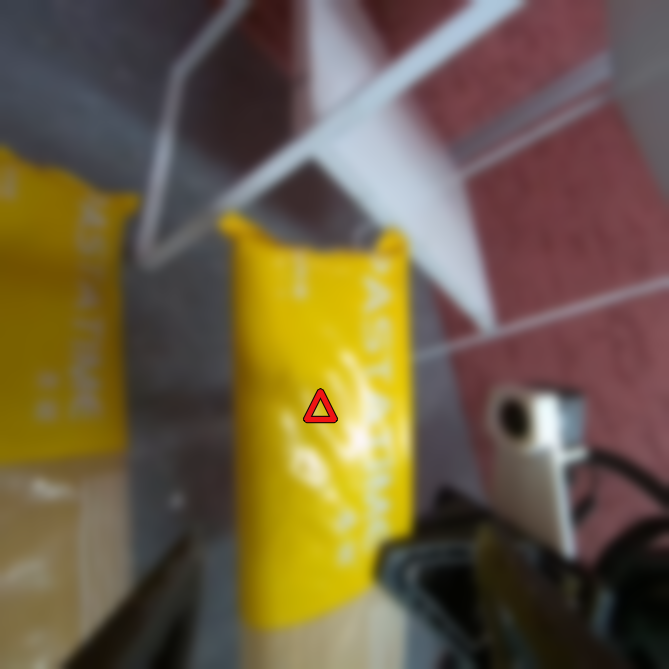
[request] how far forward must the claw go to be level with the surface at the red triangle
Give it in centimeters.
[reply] 6.2 centimetres.
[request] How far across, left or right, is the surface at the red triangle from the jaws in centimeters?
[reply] 0.9 centimetres to the left.
